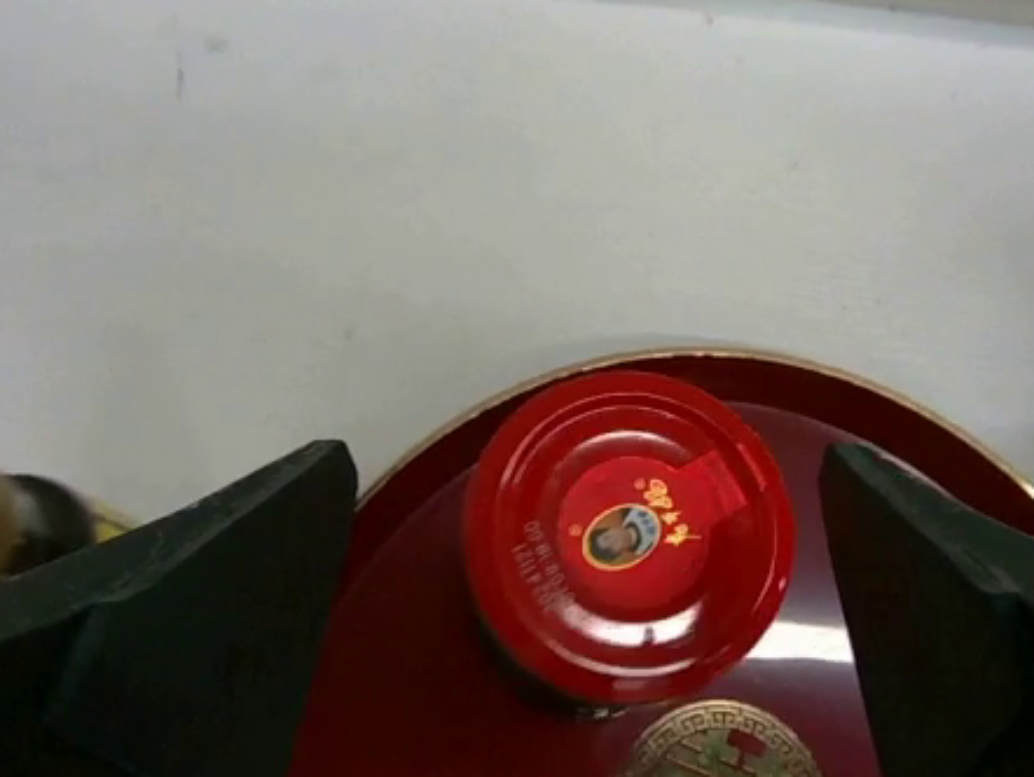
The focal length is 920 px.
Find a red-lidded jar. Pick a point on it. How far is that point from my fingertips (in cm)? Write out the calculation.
Where the fingertips would meet: pixel (582, 463), depth ~ 14.9 cm
Red-lidded jar: pixel (630, 539), depth ~ 17.9 cm
Ahead = object depth - fingertip depth = 17.9 - 14.9 = 3.0 cm
Right of the fingertips ~ 0.8 cm
Down from the fingertips ~ 1.8 cm
Total distance = sqrt(ahead**2 + right**2 + down**2) = sqrt(3.0**2 + 0.8**2 + 1.8**2) = 3.6 cm
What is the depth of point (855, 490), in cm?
13.2
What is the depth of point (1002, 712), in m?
0.082
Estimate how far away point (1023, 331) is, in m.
0.372
